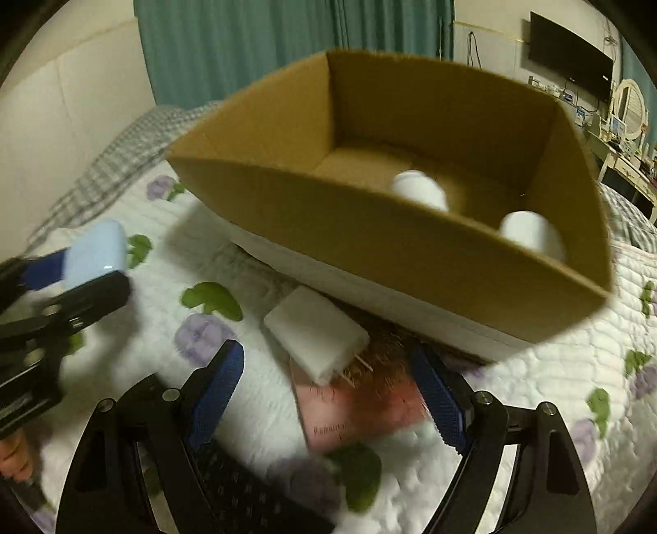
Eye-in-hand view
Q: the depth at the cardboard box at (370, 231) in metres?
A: 0.079 m
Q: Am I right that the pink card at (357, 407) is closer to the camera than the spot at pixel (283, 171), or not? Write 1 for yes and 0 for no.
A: 0
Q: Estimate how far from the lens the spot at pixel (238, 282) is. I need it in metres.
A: 0.181 m
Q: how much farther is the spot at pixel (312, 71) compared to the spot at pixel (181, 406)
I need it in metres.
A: 0.108 m
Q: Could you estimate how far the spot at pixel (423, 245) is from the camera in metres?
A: 0.071 m
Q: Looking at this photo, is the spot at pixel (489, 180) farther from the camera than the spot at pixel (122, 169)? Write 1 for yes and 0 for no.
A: 0
